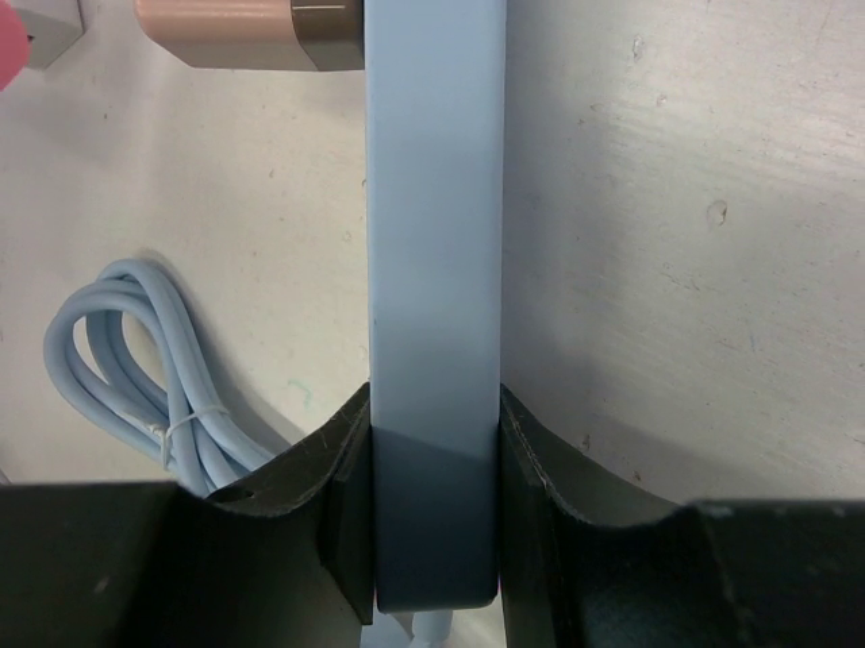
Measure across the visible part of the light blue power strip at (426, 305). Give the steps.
Real size: about 2.6 cm
Opposite edges: (371, 305), (499, 305)
Apparent size = 499 - 371 = 128 px
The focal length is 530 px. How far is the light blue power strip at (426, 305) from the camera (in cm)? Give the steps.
Distance = focal length * real size / apparent size = 530 * 2.6 / 128 = 10.8 cm
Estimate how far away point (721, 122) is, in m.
0.112
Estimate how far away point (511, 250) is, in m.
0.142
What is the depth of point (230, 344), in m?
0.217
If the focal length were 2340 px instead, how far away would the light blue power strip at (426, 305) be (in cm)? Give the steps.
Distance = focal length * real size / apparent size = 2340 * 2.6 / 128 = 47.5 cm
